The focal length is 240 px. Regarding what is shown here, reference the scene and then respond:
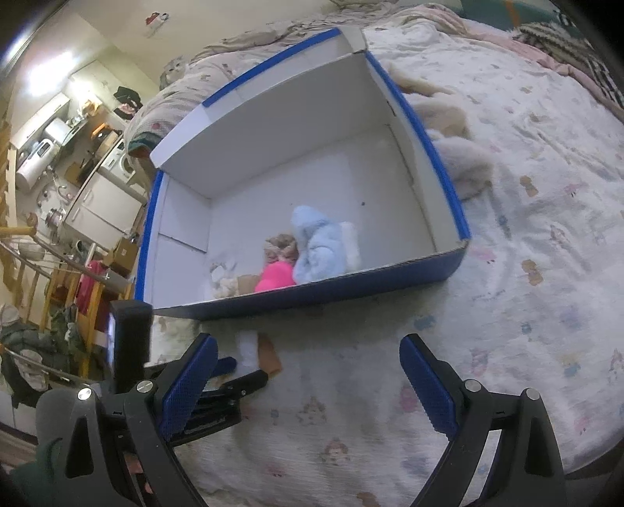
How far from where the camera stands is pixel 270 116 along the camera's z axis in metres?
0.252

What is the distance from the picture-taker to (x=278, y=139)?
0.293 m

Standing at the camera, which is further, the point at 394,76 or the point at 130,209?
the point at 130,209

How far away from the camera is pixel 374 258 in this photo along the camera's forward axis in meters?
0.242

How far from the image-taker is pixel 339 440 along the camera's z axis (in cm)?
18.0

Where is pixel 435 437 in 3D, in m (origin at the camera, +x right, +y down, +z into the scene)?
(0.105, 0.141, 0.145)

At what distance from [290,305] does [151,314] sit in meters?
0.134

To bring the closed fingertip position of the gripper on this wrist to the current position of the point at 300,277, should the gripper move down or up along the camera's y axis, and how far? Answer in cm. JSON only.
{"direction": "up", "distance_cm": 3.0}

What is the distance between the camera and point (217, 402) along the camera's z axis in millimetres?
160

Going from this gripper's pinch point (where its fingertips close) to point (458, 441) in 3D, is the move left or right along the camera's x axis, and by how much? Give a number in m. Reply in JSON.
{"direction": "right", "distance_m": 0.040}

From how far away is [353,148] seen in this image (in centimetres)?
28.8

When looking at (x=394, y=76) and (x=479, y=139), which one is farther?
(x=394, y=76)

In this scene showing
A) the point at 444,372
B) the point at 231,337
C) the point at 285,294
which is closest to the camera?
the point at 444,372

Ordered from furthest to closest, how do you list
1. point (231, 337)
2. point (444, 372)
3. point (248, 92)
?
point (248, 92), point (231, 337), point (444, 372)

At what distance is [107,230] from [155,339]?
8.059 ft

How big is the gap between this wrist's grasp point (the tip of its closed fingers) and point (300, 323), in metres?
0.129

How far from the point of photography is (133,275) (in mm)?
1692

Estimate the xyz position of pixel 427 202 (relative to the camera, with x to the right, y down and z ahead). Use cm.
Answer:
(11.0, -6.3, 19.9)

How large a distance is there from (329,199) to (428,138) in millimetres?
170

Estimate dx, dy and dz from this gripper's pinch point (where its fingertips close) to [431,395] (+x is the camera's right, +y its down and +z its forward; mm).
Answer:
(45, 11, -55)

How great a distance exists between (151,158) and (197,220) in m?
0.136

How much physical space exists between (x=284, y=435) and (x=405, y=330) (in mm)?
161

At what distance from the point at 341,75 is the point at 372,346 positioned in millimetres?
290

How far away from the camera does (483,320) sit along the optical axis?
16.8 cm

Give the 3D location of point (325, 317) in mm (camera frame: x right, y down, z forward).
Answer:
(16, 49, 246)

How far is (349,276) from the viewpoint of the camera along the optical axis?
13.5 centimetres

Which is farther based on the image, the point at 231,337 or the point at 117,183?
the point at 117,183
